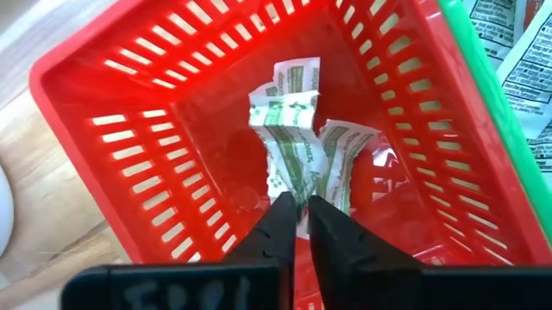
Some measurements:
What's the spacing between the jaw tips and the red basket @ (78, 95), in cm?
9.0

